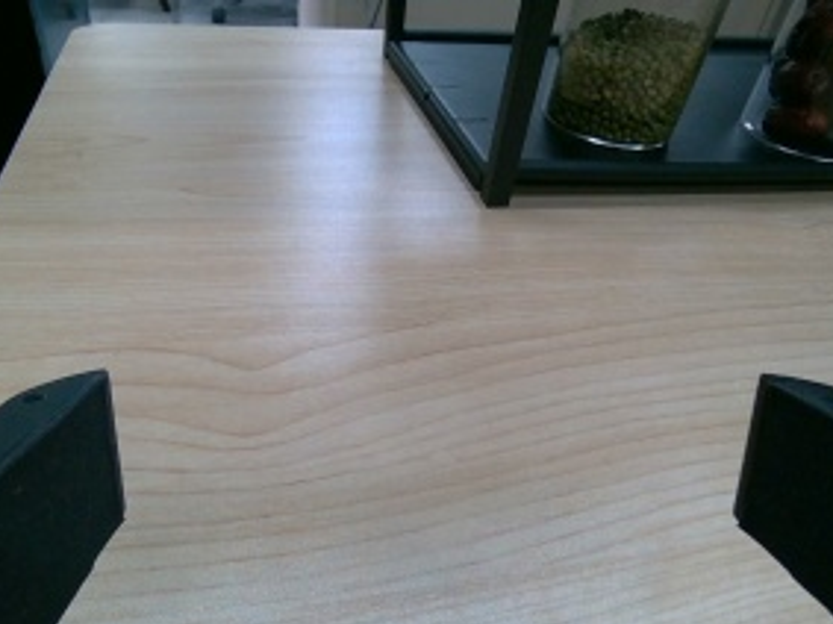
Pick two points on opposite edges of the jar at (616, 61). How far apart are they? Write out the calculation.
Actual size ≈ 6.2 cm
Edge pixels: (560, 47), (694, 80)
Size in pixels = √((694 − 560)² + (80 − 47)²) = 138 px
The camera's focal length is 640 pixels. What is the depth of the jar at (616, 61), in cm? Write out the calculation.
Depth = focal length × actual size / size in pixels = 640 × 6.2 / 138 = 28.8 cm
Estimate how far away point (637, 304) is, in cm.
22.0
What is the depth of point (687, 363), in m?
0.198
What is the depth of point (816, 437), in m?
0.083
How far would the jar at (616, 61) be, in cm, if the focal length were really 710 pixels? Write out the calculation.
Depth = focal length × actual size / size in pixels = 710 × 6.2 / 138 = 31.9 cm
